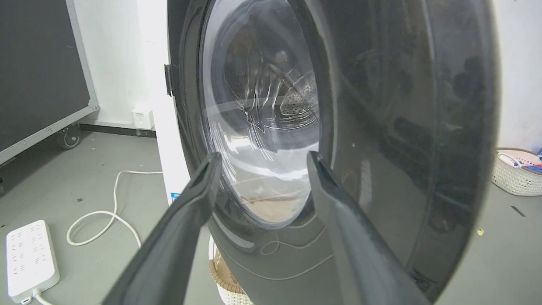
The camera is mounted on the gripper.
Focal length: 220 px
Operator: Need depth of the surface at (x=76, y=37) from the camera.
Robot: Somewhere near 89.2 cm.
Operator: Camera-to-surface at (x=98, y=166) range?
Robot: The camera is 91.9 cm from the surface at (x=98, y=166).
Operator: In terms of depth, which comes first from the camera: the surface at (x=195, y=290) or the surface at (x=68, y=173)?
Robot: Looks like the surface at (x=195, y=290).
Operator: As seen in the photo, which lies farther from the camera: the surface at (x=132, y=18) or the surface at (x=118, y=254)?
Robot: The surface at (x=132, y=18) is the more distant one.
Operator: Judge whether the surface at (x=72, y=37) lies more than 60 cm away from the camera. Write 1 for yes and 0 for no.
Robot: 1
